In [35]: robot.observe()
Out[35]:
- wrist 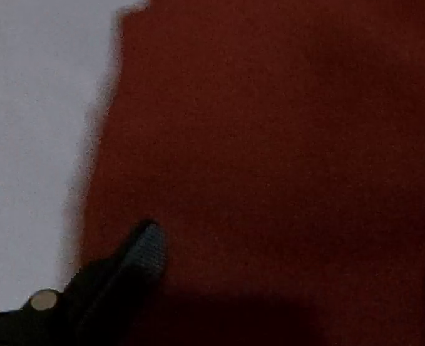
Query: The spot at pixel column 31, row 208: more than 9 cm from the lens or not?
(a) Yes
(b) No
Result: (a) Yes
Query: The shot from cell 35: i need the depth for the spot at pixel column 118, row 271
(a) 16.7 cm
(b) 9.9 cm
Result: (b) 9.9 cm
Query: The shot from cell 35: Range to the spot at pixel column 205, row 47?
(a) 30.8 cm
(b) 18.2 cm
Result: (b) 18.2 cm
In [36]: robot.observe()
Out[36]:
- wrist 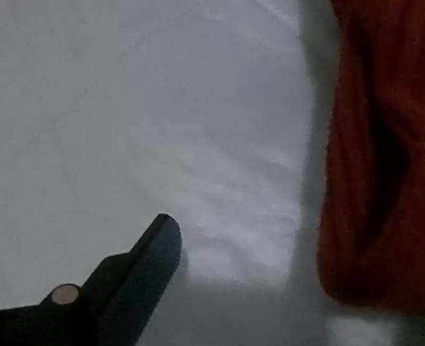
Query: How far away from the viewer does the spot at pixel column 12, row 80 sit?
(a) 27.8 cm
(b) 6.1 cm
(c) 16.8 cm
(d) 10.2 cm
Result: (a) 27.8 cm
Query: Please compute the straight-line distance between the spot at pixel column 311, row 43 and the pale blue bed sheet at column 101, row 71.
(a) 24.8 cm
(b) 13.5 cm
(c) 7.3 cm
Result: (b) 13.5 cm
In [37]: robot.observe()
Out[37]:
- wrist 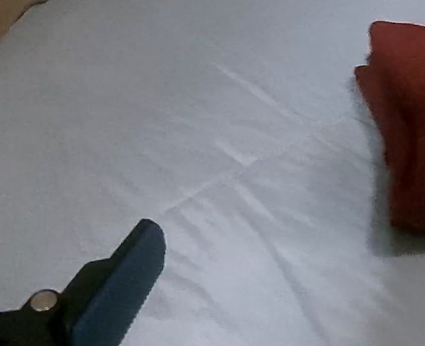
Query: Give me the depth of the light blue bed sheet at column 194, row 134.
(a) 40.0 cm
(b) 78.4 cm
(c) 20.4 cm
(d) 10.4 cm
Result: (a) 40.0 cm
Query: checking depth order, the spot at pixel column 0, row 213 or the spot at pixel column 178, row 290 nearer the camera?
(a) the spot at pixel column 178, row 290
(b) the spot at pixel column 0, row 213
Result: (a) the spot at pixel column 178, row 290
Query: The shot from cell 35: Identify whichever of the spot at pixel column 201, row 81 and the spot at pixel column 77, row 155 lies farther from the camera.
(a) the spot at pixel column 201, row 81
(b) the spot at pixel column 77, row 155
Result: (b) the spot at pixel column 77, row 155
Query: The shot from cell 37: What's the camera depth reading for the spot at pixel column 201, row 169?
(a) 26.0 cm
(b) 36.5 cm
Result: (b) 36.5 cm
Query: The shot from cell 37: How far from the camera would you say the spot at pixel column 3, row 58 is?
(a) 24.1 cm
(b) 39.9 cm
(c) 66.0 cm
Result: (c) 66.0 cm
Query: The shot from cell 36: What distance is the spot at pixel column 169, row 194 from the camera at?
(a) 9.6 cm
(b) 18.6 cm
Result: (b) 18.6 cm
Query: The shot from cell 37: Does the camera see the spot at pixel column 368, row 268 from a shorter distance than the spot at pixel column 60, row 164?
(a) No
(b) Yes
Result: (b) Yes
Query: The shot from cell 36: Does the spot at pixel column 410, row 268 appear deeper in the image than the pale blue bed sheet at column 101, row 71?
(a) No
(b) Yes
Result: (a) No
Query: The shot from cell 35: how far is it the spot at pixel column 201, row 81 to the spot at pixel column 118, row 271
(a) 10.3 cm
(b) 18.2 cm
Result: (a) 10.3 cm
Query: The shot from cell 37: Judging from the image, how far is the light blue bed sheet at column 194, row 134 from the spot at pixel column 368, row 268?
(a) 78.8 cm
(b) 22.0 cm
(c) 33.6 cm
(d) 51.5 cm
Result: (b) 22.0 cm
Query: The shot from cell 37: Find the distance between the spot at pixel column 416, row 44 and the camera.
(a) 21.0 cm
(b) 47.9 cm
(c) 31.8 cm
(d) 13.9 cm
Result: (c) 31.8 cm
